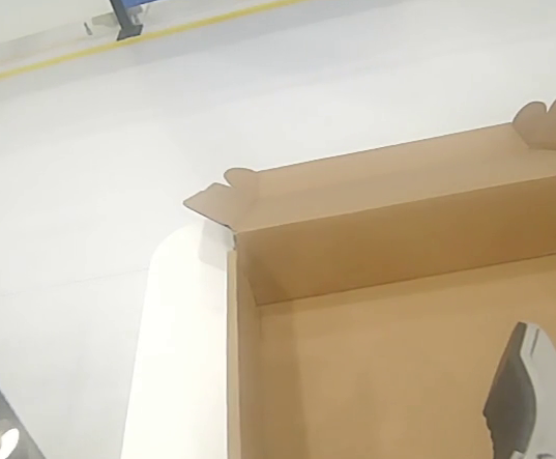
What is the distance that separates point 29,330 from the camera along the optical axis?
150.7cm

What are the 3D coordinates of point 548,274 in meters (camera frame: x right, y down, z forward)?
(0.208, 0.034, 0.378)

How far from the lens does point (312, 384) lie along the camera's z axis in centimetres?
34.4

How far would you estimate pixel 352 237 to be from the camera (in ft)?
1.261

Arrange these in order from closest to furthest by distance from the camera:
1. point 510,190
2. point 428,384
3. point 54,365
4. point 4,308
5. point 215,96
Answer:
point 428,384, point 510,190, point 54,365, point 4,308, point 215,96

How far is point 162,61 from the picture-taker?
2721 millimetres

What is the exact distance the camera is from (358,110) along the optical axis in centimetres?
200.6

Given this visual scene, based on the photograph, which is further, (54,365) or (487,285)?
(54,365)

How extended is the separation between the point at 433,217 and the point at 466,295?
0.066m

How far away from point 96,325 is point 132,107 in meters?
1.295

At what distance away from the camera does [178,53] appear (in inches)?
108.32

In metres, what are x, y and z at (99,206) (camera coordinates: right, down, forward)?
(-0.677, -0.086, 1.901)

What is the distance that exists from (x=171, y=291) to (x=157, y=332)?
46 mm

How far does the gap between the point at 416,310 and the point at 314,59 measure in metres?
2.162

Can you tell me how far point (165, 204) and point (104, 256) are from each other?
0.294 m

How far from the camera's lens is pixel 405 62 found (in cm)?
219.0

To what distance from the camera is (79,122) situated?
2.417m

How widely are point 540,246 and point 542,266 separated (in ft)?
0.054

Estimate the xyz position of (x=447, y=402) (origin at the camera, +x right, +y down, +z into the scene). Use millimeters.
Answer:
(113, 114, 316)

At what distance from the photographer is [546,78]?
6.258 feet

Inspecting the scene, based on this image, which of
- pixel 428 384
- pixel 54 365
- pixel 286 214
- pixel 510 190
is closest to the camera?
pixel 428 384

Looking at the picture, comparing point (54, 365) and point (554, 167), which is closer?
point (554, 167)

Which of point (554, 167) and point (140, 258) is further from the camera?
point (140, 258)
